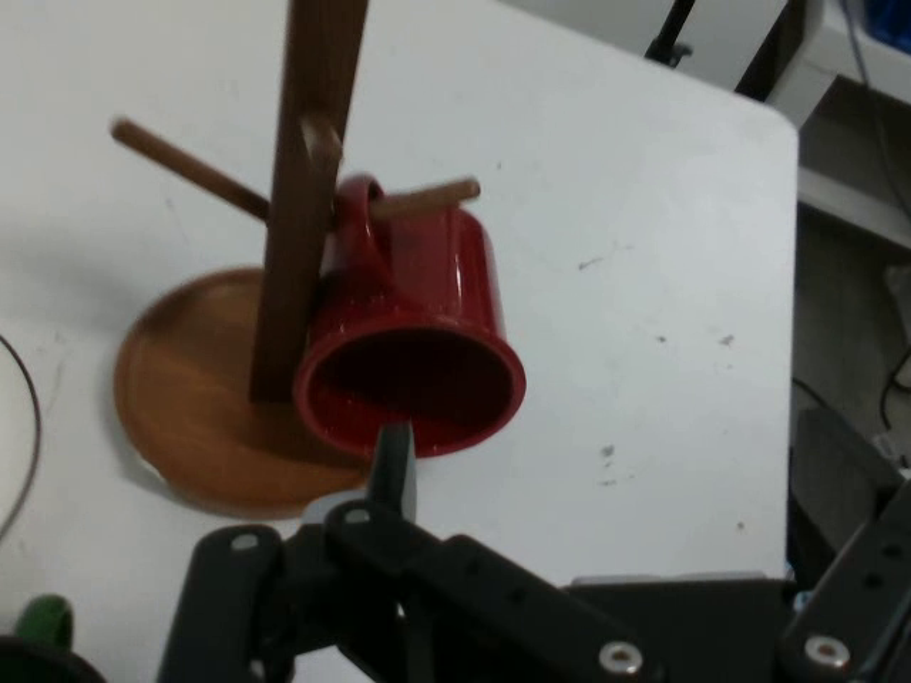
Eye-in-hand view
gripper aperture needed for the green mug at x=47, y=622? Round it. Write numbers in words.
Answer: Two centimetres
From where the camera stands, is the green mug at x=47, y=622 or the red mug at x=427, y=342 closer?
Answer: The green mug
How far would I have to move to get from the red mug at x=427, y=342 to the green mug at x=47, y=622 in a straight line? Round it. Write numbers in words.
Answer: Twenty centimetres
